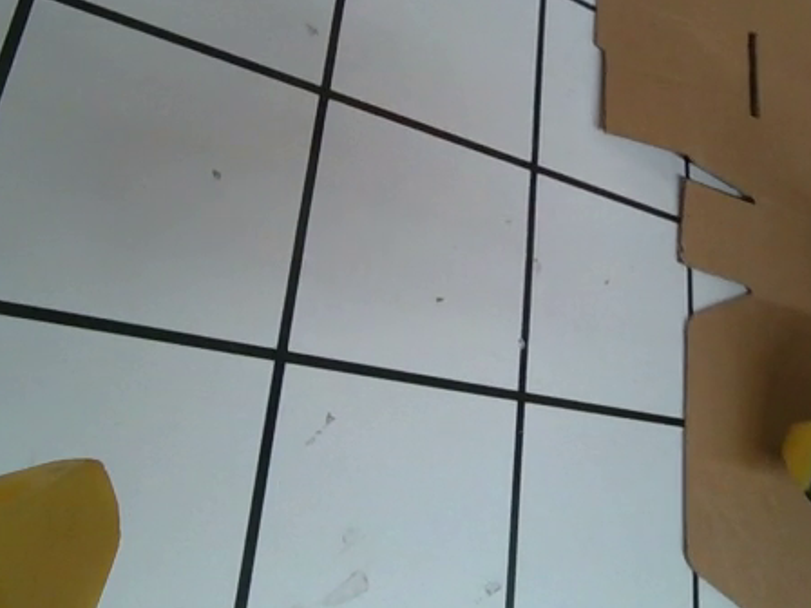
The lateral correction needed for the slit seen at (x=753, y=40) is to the right.
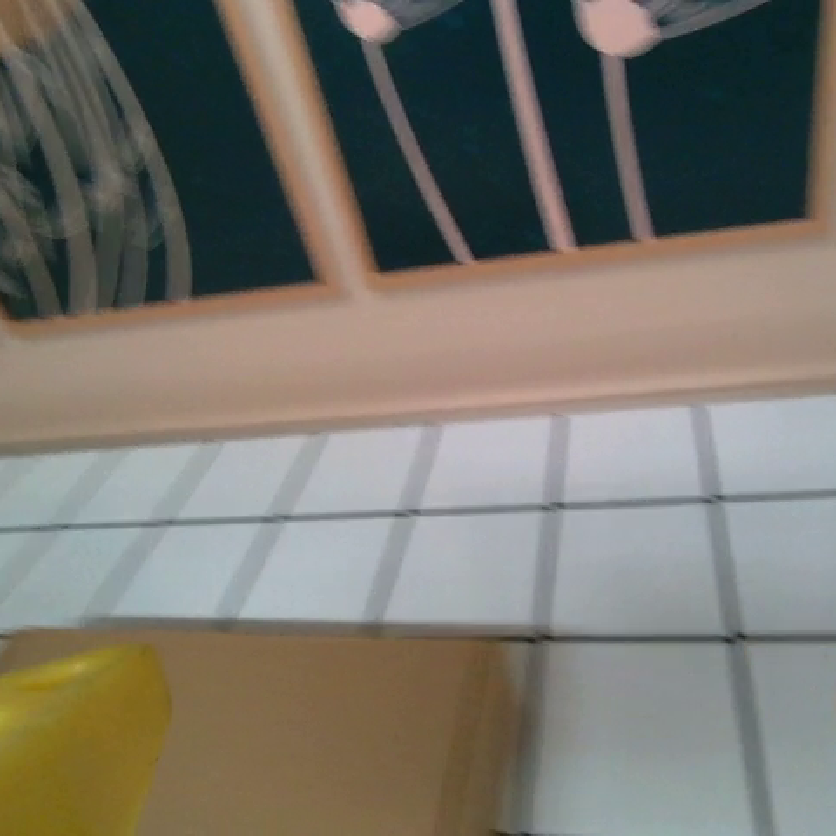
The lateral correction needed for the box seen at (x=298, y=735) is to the left.
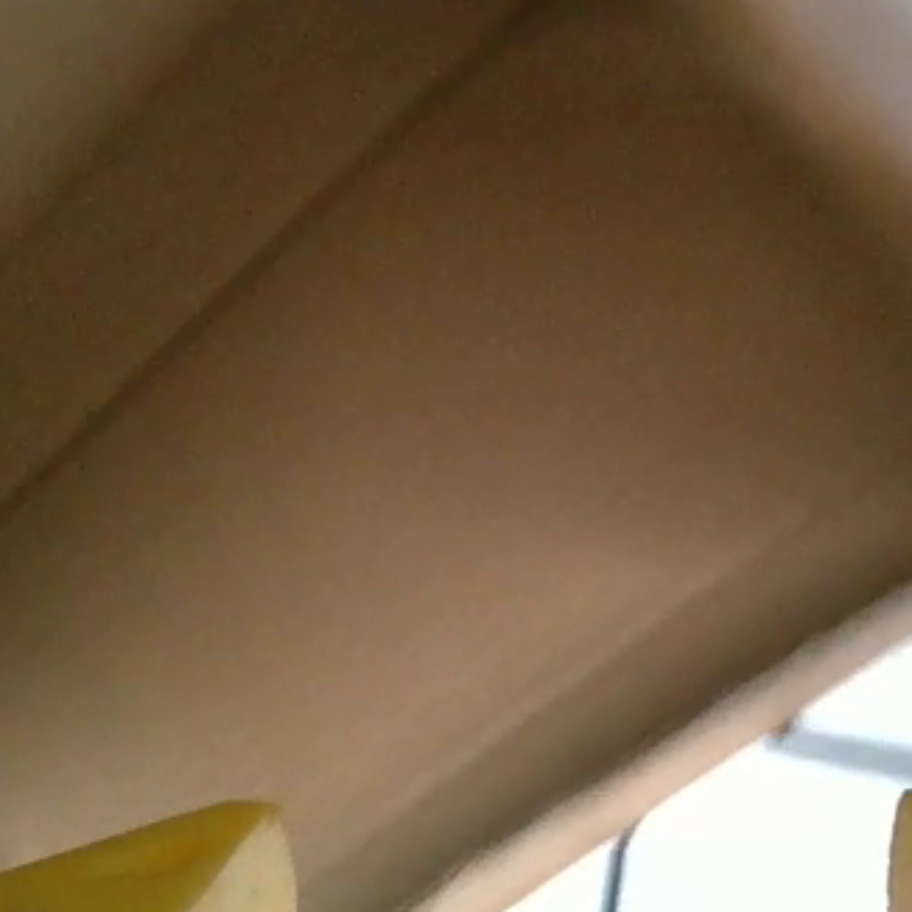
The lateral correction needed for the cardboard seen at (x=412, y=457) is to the left.
